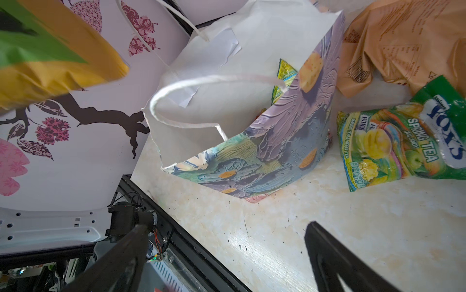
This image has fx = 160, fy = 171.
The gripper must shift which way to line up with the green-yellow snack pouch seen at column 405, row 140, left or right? For the green-yellow snack pouch seen at column 405, row 140, it's right.
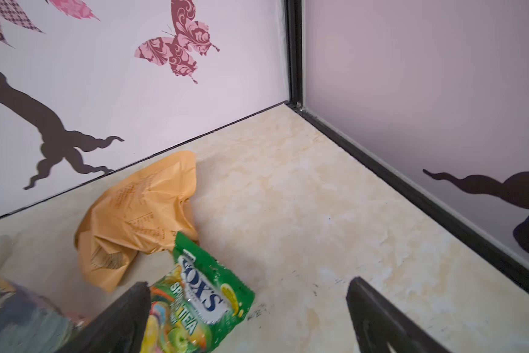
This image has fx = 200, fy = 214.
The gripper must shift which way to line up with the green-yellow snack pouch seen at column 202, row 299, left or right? For the green-yellow snack pouch seen at column 202, row 299, it's left.
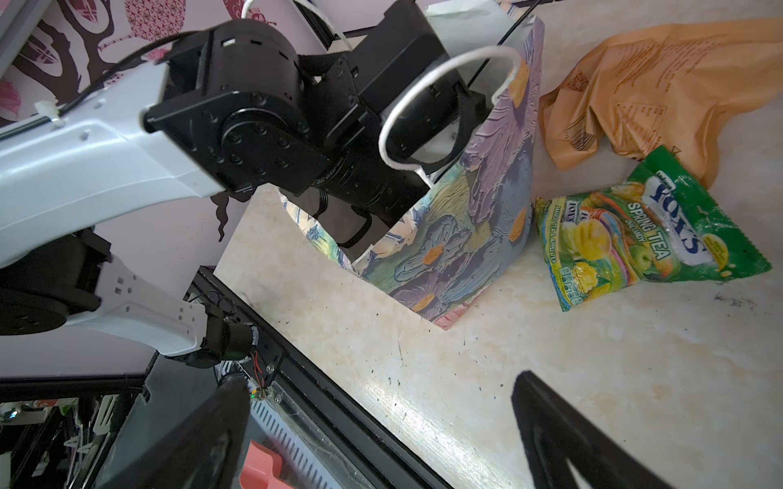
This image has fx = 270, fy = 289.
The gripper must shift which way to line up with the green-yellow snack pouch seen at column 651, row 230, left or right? For the green-yellow snack pouch seen at column 651, row 230, it's right.
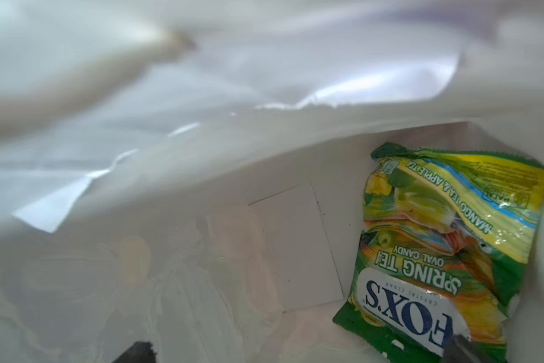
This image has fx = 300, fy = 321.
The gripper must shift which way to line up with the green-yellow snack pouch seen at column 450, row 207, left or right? For the green-yellow snack pouch seen at column 450, row 207, it's right.
